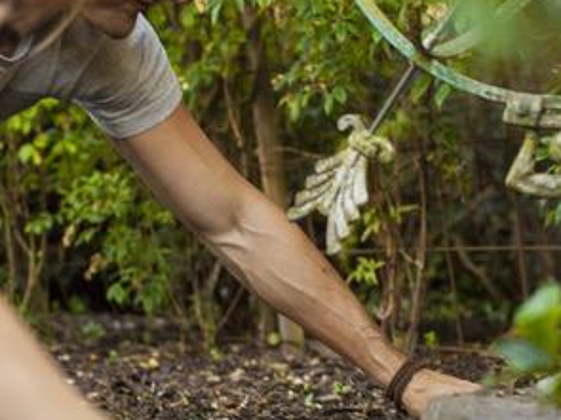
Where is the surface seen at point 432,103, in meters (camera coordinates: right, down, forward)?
(0.50, -0.35, 4.94)

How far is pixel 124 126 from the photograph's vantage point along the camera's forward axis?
3813 mm

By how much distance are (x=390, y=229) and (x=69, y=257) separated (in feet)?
7.10

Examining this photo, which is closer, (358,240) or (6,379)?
(6,379)

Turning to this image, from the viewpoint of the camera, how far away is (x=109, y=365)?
527 centimetres

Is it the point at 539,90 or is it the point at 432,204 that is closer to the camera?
the point at 539,90

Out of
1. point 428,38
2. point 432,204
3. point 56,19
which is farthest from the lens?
point 432,204

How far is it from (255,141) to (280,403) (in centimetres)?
144

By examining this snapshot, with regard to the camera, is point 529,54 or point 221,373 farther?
point 221,373

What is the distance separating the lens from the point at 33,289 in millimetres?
6077

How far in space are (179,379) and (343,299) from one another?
1.43 metres

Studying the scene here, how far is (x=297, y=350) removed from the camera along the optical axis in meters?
5.33

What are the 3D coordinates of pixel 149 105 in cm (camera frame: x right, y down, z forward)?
(-33, -26, 378)

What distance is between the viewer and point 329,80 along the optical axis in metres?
4.76

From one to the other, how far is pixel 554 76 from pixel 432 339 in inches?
45.9

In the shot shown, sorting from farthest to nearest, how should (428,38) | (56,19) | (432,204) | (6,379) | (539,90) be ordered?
(432,204)
(539,90)
(428,38)
(56,19)
(6,379)

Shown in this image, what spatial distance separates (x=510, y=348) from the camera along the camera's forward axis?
6.89 ft

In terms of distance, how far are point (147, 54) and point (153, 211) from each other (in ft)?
6.02

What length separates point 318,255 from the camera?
374cm

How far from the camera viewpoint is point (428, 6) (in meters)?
4.27

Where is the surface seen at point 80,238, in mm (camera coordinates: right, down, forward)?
(-752, 108, 5637)

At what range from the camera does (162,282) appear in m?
5.65

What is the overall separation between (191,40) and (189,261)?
86 cm
